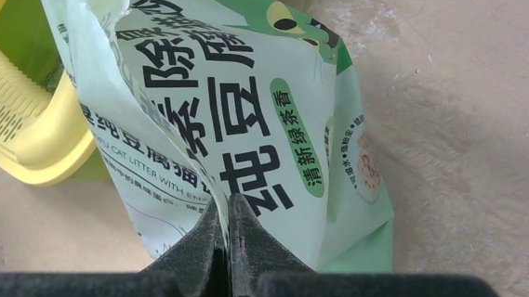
Q: Check the distance from my fingertips to the bag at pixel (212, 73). Round it.
A: 5 centimeters
